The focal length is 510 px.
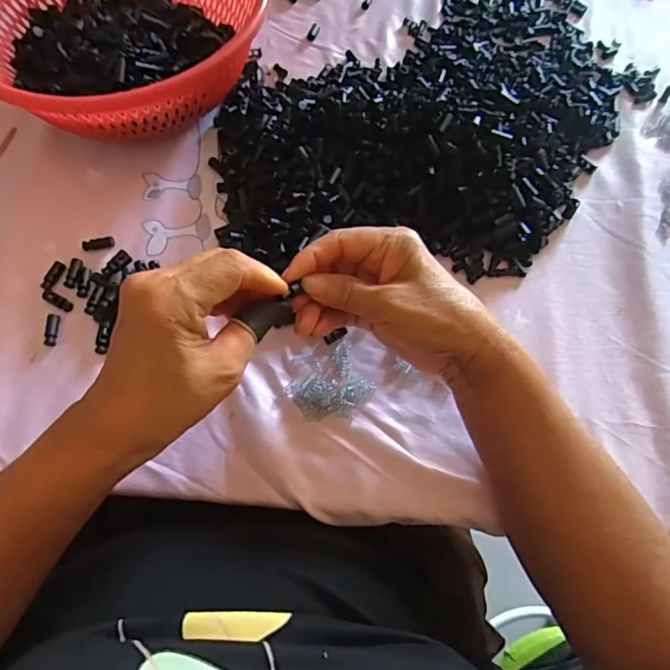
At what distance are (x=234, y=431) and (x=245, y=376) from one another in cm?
4.1

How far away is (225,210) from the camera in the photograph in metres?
0.44

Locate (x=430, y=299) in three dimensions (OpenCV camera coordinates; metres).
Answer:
(0.057, -0.021, 0.302)

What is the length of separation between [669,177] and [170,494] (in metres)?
0.49

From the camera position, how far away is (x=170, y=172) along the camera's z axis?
460 mm

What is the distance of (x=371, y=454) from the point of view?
0.36 meters

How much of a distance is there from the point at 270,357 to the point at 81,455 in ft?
0.52

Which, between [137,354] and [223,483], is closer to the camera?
[137,354]

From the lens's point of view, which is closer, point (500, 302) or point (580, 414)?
point (580, 414)

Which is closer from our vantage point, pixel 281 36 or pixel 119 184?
pixel 119 184

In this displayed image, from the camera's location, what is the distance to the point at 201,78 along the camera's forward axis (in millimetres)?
396

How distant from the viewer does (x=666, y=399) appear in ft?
1.22

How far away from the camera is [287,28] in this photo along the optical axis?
533mm

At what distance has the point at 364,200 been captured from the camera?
423 millimetres

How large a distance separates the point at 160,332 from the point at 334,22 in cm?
44.5

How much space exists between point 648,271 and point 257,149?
1.106 ft

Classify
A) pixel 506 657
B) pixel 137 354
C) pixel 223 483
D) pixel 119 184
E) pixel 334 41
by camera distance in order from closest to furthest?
1. pixel 137 354
2. pixel 223 483
3. pixel 119 184
4. pixel 334 41
5. pixel 506 657

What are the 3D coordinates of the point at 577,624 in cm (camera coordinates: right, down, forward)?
(14.2, 17.0, 29.8)

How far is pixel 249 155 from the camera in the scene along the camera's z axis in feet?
1.42

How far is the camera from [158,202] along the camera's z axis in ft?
1.46

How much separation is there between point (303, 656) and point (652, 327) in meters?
0.34

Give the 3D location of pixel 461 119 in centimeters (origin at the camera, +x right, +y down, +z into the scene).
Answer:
(10.3, -17.6, 41.4)

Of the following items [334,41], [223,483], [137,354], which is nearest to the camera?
[137,354]
